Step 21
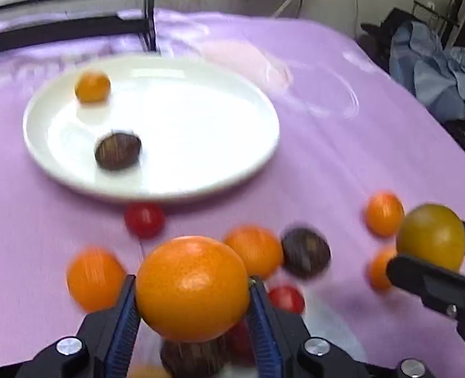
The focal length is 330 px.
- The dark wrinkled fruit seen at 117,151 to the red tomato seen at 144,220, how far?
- Around 72 mm, point to point.
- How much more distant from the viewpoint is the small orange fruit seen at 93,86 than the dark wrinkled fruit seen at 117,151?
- The small orange fruit seen at 93,86 is farther by 62 mm.
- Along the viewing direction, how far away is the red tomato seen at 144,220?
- Depth: 235 mm.
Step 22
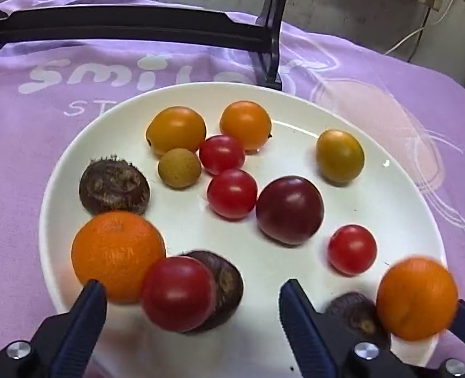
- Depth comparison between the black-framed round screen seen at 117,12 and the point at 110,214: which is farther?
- The black-framed round screen seen at 117,12, it's more distant.
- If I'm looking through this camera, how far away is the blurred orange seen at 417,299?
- It's roughly 129 mm from the lens.
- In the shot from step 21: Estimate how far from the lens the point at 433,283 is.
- 117 mm or so.
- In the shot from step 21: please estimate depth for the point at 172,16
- Its depth is about 565 mm.
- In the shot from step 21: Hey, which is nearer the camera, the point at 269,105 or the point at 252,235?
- Closer: the point at 252,235
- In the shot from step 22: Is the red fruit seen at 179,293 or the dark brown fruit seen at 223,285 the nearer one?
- Should be the red fruit.
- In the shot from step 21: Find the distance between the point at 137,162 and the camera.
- 293 mm, roughly.
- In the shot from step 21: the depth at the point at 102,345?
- The depth is 71 mm.
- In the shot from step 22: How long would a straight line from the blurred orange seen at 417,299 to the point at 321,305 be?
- They're about 65 mm apart.
